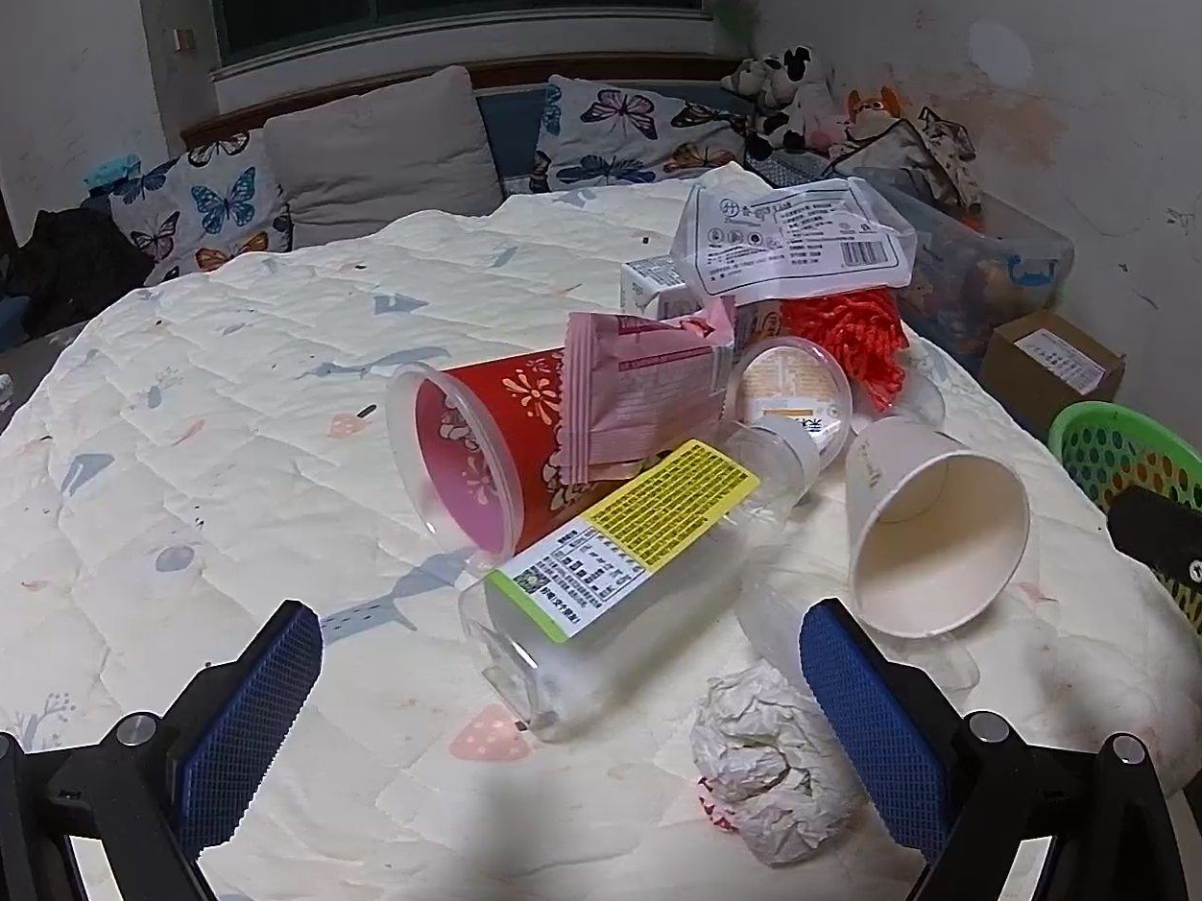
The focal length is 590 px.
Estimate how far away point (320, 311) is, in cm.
46.8
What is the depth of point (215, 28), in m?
1.725
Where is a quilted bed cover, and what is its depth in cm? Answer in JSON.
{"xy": [425, 867], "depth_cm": 15.1}
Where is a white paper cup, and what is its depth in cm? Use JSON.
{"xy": [938, 512], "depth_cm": 20.5}
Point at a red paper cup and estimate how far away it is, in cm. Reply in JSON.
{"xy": [495, 442], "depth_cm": 20.6}
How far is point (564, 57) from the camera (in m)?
1.820
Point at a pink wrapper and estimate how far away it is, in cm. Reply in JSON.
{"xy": [644, 387], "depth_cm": 20.5}
